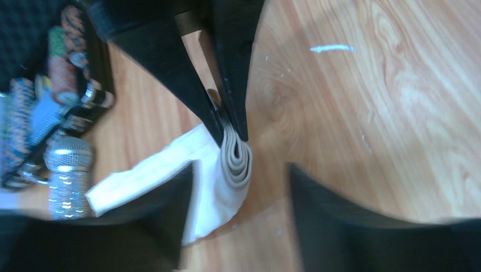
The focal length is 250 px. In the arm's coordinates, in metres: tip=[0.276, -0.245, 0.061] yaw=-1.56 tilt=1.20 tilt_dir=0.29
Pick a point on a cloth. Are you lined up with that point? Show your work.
Cloth: at (223, 170)
Where the gripper would land if lowered straight down: (245, 167)
Error right in the picture ≈ -0.013 m
Error up in the picture ≈ -0.002 m
Picture right, in the arm's axes = (cos(yaw), sin(yaw)) = (cos(-1.56), sin(-1.56)) = (0.011, -1.000)
Picture up, in the arm's axes = (-sin(yaw), cos(yaw)) = (1.000, 0.011)
Move = error right × picture right + error up × picture up = -0.013 × (0.011, -1.000) + (-0.002) × (1.000, 0.011) = (-0.002, 0.013) m
Target = tip + move = (0.276, -0.245) + (-0.002, 0.013) = (0.274, -0.232) m
Distance to move = √((-0.002)² + 0.013²) = 0.013 m
Lined up (within 0.02 m)? 0.013 < 0.02, so yes
